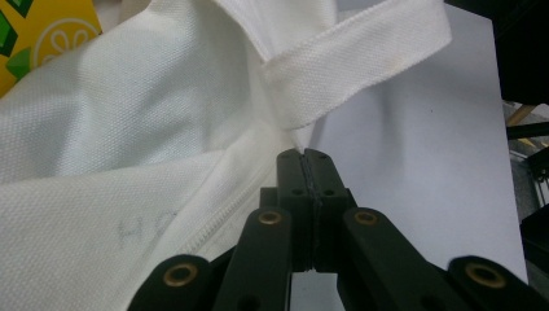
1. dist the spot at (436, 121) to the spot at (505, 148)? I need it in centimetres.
4.7 centimetres
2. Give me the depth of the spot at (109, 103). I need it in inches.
4.4 inches
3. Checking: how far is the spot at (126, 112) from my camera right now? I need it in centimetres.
11.2 centimetres
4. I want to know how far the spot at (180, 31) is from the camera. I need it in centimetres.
12.6 centimetres
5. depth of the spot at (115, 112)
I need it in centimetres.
11.2 centimetres
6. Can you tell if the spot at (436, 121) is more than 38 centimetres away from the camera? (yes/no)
no
